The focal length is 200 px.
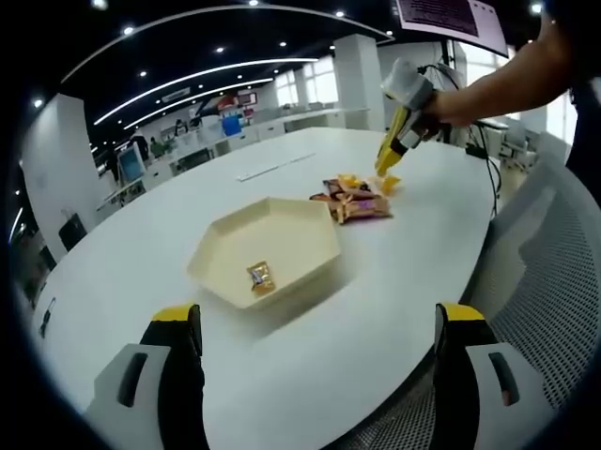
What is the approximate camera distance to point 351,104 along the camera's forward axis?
3.95 meters

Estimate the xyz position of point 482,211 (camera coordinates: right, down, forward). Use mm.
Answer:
(319, -21, 276)

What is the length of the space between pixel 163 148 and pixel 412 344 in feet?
20.57

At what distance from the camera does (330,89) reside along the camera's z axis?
4.59m

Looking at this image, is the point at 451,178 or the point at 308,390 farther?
the point at 451,178

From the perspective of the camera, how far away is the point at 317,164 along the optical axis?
0.57m

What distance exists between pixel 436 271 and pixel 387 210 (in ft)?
0.45

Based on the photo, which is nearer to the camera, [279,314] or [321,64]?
[279,314]

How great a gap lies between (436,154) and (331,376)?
689 mm

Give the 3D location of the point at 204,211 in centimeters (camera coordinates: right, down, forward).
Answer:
(-26.7, -2.7, 42.9)

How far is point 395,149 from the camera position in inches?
11.98

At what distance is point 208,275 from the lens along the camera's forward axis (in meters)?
0.24

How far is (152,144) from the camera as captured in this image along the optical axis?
4.14 m

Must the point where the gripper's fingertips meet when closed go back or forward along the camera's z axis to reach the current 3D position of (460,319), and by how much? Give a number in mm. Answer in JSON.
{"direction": "back", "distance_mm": 55}

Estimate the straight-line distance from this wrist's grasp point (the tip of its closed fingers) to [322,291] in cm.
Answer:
9.1

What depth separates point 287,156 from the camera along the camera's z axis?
2.322 ft

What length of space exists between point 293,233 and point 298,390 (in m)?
0.22

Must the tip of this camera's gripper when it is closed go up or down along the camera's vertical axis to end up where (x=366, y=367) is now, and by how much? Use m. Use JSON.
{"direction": "down", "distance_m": 0.074}

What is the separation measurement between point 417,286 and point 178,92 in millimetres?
6812

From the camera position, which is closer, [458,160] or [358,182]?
[358,182]

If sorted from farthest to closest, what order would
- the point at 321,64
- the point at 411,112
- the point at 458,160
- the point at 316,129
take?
1. the point at 321,64
2. the point at 316,129
3. the point at 458,160
4. the point at 411,112

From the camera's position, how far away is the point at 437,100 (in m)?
0.23

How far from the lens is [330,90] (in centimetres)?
460.4

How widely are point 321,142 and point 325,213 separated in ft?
2.14

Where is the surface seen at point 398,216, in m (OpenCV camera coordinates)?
(0.139, -0.011, 0.306)

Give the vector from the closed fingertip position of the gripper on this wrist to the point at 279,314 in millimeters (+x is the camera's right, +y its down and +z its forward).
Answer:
(-34, 47, 67)

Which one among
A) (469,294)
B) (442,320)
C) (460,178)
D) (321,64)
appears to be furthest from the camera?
(321,64)
